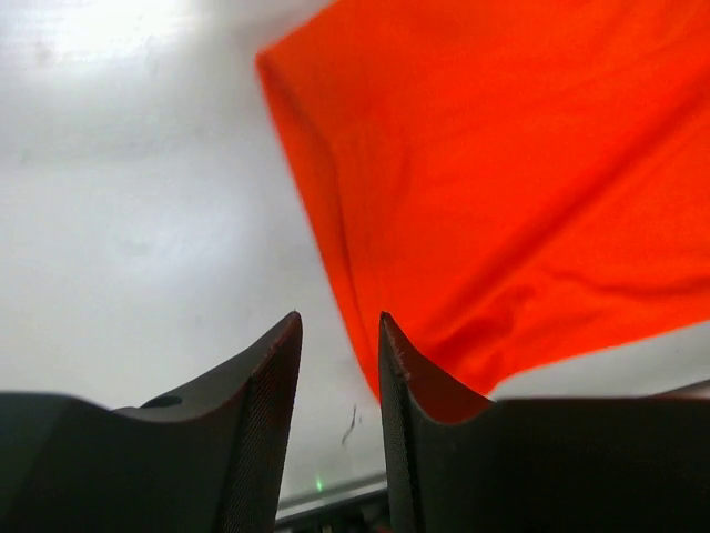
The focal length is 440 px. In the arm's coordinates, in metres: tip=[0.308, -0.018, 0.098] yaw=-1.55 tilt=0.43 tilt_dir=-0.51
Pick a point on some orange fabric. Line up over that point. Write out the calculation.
Orange fabric: at (499, 160)
Spot straight below the gripper: (305, 218)
Gap right in the picture ≈ 0.105 m
Gap up in the picture ≈ 0.026 m
Picture right, in the arm's axes = (cos(yaw), sin(yaw)) = (cos(-1.55), sin(-1.55)) = (0.021, -1.000)
Picture up, in the arm's axes = (-sin(yaw), cos(yaw)) = (1.000, 0.021)
Move = gap right × picture right + gap up × picture up = 0.105 × (0.021, -1.000) + 0.026 × (1.000, 0.021) = (0.028, -0.104) m
Goal = tip + move = (0.308, -0.018) + (0.028, -0.104) = (0.336, -0.122) m
Length of the move = √(0.028² + (-0.104)²) = 0.108 m
Lined up already (within 0.02 m)? 0.108 ≥ 0.02, so no
